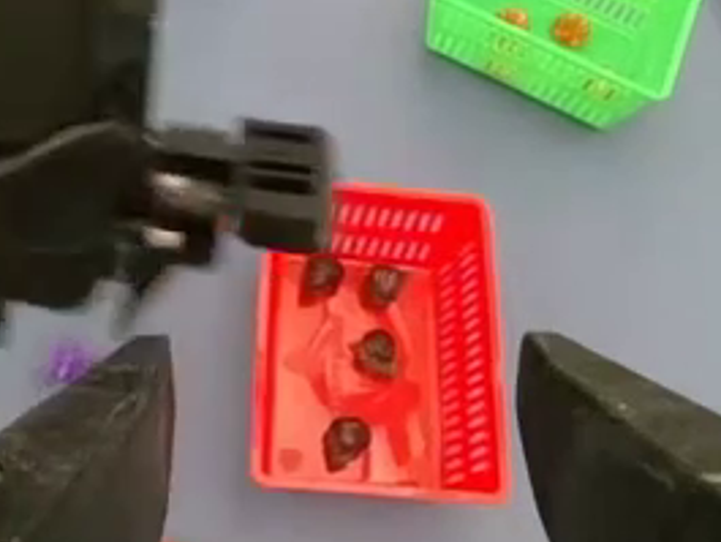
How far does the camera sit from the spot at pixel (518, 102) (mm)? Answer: The estimated depth of the spot at pixel (518, 102) from the camera is 571 mm.
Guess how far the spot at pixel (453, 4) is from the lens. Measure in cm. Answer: In camera coordinates, the spot at pixel (453, 4) has a depth of 52.6 cm.
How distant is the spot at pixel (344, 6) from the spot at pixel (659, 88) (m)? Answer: The distance of the spot at pixel (659, 88) from the spot at pixel (344, 6) is about 0.200 m.
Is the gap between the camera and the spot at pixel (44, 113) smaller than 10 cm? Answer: no
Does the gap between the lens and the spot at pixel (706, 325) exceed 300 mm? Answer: yes
